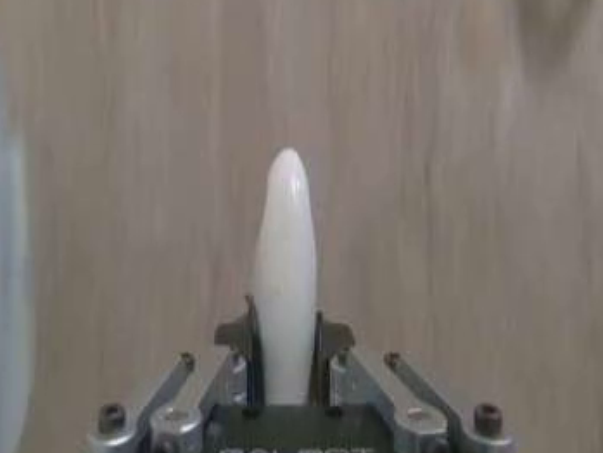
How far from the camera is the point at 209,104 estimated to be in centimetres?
43.0

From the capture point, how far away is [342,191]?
0.420 metres

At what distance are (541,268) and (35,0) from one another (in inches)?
16.85

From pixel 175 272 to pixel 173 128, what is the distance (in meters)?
0.086

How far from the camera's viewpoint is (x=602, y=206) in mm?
417

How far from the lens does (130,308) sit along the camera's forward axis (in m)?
0.454

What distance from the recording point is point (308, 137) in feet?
1.390

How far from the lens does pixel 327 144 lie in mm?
421

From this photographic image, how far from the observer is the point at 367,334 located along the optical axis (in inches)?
16.70

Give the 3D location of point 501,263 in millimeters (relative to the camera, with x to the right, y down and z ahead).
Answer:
(141, 19, 412)

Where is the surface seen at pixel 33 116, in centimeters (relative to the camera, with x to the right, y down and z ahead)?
(-22.8, -6.9, 45.5)

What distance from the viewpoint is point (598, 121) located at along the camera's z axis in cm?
42.7

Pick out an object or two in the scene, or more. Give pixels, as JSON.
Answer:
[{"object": "thin white stick-handled toilet brush", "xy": [284, 270]}]

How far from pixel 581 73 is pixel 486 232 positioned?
4.83 inches

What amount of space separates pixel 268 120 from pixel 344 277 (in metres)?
0.106
